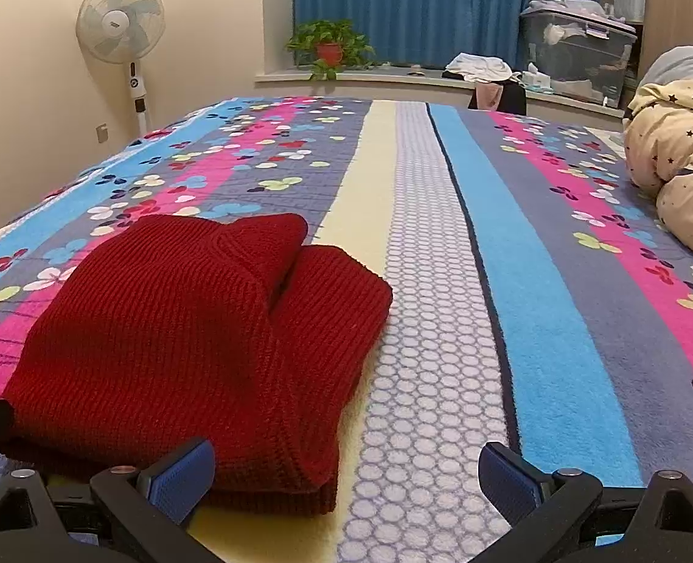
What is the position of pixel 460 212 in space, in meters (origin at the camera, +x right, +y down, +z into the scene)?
(0.175, -0.108, 0.683)

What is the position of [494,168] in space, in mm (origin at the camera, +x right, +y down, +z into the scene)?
(320, -253, 940)

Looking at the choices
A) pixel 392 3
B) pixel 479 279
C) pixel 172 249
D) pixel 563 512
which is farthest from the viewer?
pixel 392 3

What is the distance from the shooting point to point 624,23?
175.7 centimetres

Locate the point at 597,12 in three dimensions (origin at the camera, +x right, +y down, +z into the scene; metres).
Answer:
(1.282, -1.451, 1.811)

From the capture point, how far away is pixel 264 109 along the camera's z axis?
1.44 m

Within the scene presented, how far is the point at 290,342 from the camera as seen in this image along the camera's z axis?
0.964 ft

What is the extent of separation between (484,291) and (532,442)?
0.680 ft

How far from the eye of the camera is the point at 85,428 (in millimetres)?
237

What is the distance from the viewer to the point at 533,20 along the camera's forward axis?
2.08 meters

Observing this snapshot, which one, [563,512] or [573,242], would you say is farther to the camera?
[573,242]

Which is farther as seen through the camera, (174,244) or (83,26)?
(83,26)

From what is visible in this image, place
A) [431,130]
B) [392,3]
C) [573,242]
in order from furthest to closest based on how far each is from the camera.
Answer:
[392,3] → [431,130] → [573,242]

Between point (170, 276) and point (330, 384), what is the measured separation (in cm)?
14.3

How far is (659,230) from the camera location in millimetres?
737

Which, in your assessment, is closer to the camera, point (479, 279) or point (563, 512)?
point (563, 512)

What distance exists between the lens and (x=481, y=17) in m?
2.31

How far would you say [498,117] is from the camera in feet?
4.96

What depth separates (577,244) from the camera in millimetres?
619

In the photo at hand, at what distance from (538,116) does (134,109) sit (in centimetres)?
201.7

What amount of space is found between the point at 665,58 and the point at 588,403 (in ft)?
3.56

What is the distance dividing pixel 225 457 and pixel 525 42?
2.75m

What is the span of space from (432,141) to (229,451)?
1.03m
